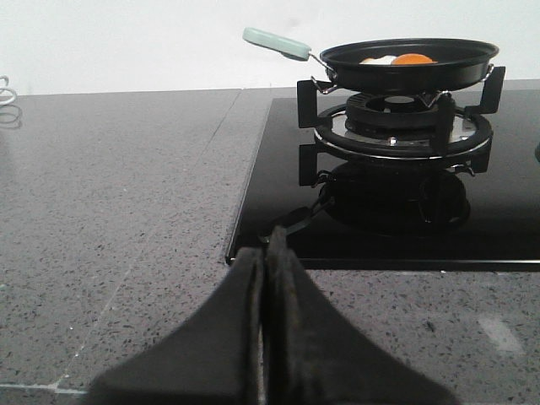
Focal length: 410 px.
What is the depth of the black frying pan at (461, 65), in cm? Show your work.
True size: about 14.1 cm
Edge pixels: (325, 66), (489, 66)
Apparent size = 489 - 325 = 164 px
Distance from the camera = focal length * true size / apparent size = 410 * 14.1 / 164 = 35.2 cm
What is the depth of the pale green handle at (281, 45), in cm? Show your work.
True size: about 6.2 cm
Edge pixels: (244, 33), (308, 54)
Apparent size = sqrt((308 - 244)^2 + (54 - 33)^2) = 67 px
Distance from the camera = focal length * true size / apparent size = 410 * 6.2 / 67 = 37.9 cm
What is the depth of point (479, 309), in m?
0.21
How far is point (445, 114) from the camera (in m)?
0.36
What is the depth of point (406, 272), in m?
0.24
